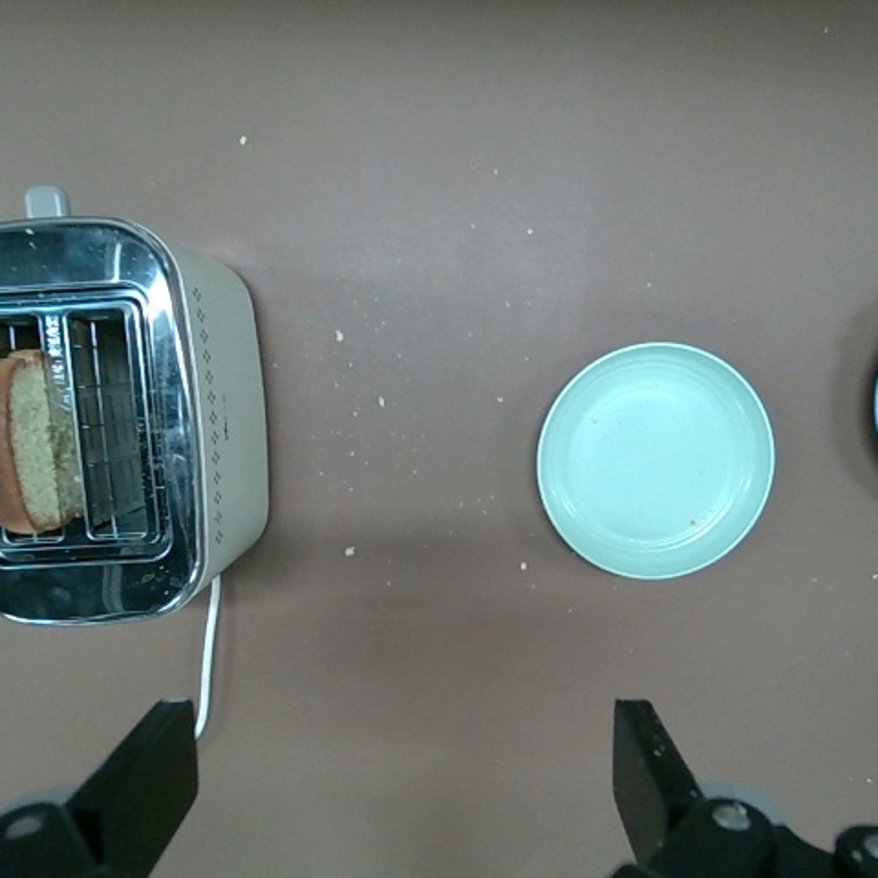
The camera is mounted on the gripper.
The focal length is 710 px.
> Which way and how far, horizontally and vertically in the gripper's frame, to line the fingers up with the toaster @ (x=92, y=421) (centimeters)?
21.7 cm left / 5.3 cm up
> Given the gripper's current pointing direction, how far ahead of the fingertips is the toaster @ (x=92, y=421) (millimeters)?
285 mm
